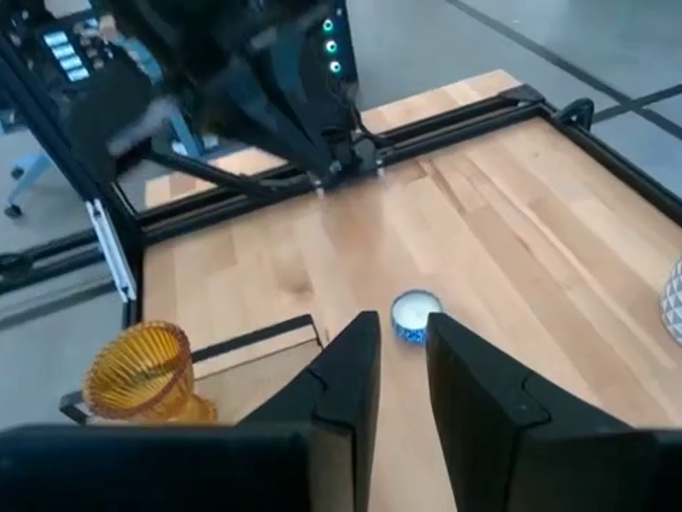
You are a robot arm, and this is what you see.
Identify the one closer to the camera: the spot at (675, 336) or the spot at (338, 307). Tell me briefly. The spot at (675, 336) is closer.
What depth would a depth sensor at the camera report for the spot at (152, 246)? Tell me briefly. That's 75.8 centimeters.
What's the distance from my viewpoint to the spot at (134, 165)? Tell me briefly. It's 25.0 centimeters away.
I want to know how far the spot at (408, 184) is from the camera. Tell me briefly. Its depth is about 74.2 centimeters.
